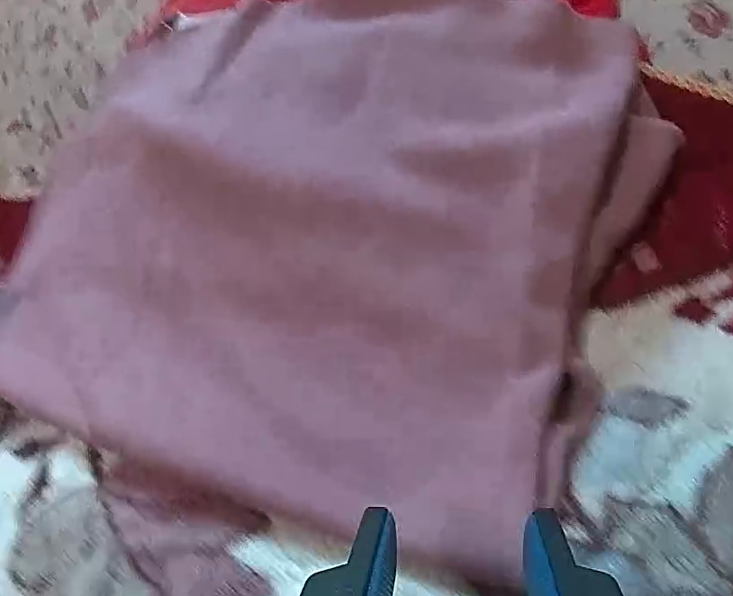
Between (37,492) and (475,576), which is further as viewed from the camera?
(37,492)

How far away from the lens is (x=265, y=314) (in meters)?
0.240

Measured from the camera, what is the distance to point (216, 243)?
0.256 meters

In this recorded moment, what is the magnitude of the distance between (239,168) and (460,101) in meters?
0.105

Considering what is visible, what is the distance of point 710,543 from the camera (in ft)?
0.440

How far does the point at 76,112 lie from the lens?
56.0cm

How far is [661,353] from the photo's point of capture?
202 millimetres

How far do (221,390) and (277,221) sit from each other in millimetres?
77

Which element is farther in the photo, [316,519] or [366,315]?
[366,315]

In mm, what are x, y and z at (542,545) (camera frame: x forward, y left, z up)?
(94, -33, -46)

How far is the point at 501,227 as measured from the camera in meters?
0.218

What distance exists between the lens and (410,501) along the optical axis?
17.1cm

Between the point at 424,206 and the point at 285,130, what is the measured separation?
7.7 centimetres

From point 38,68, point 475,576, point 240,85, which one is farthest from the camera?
point 38,68

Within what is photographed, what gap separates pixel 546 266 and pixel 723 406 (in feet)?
0.290

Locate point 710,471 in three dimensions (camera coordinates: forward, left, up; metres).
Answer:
(0.155, -0.115, -0.056)

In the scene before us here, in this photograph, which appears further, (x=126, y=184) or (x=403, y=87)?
(x=126, y=184)

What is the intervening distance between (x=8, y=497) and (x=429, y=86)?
26.8cm

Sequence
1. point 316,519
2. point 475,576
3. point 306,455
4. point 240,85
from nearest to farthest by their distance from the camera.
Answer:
point 475,576 < point 316,519 < point 306,455 < point 240,85

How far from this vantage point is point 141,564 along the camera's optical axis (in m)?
0.175

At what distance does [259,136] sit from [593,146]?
0.151 meters

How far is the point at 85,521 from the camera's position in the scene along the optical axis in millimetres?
194

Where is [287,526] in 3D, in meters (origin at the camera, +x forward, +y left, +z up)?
(0.175, 0.028, -0.075)
